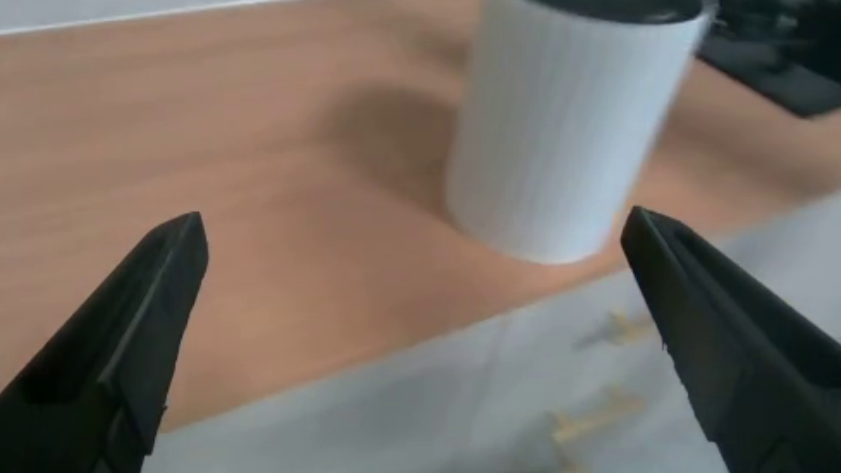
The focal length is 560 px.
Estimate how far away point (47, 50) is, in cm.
60.1
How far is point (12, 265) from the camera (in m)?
0.392
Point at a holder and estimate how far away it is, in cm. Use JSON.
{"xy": [568, 128], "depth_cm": 36.0}
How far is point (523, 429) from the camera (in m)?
0.788
